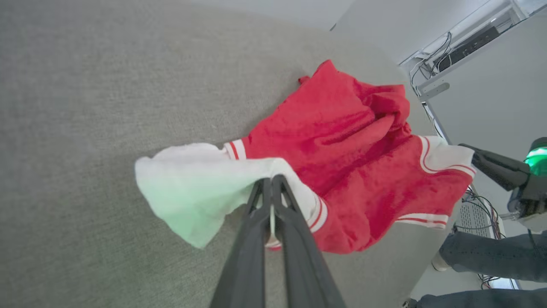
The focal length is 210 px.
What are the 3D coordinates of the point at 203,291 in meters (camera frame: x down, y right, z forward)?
(0.110, -0.053, 0.161)

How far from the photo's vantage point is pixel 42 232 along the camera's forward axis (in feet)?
0.426

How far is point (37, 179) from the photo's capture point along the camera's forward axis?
13.7cm

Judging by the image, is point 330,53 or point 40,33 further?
point 330,53

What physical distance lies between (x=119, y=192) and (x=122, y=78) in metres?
0.104

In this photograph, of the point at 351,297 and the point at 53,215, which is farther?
the point at 351,297

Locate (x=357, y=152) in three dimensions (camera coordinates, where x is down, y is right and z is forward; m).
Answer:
(0.004, 0.108, 0.266)

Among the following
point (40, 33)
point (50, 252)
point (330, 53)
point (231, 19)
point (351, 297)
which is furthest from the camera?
point (330, 53)

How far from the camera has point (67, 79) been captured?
0.168 metres

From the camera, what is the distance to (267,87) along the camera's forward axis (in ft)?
0.871

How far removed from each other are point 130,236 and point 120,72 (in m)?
0.144

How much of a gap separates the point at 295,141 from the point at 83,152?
0.185m

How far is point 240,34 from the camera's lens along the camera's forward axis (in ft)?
0.935

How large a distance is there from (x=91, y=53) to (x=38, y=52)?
0.038 m

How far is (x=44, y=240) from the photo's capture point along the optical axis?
12.9 cm

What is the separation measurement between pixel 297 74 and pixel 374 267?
10.87 inches

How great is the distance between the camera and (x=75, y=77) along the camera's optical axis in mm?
171

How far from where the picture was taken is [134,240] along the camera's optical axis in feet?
0.496

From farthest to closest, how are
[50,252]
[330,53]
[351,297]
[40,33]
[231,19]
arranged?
1. [330,53]
2. [231,19]
3. [351,297]
4. [40,33]
5. [50,252]

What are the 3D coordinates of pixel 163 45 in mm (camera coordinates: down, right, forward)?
(-111, -116, 222)

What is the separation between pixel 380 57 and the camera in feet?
1.659

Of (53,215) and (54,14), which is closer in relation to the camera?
(53,215)

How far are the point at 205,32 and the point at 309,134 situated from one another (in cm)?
17.8
